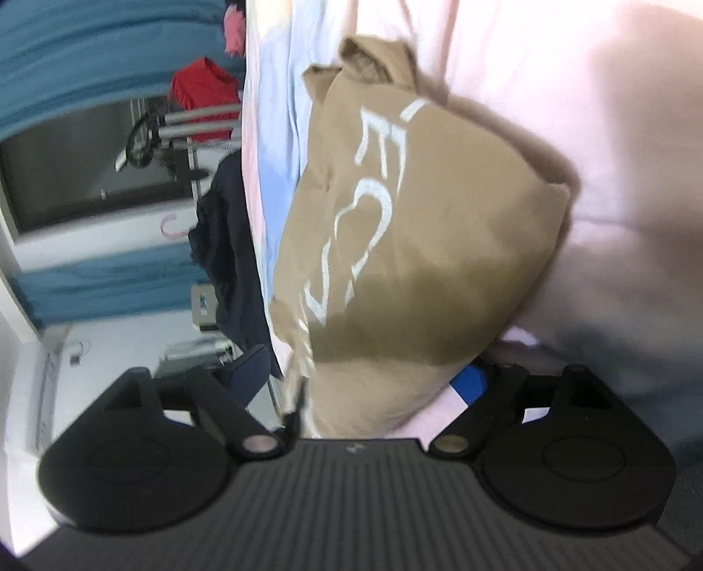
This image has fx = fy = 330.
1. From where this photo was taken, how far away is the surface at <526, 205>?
7.3 cm.
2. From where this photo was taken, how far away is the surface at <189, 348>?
199.6 cm.
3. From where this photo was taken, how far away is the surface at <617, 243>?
6.5 cm.
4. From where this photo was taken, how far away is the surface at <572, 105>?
6.4 cm.
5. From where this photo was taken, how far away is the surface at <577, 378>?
7.3 cm.
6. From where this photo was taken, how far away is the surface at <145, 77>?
108.0 cm.
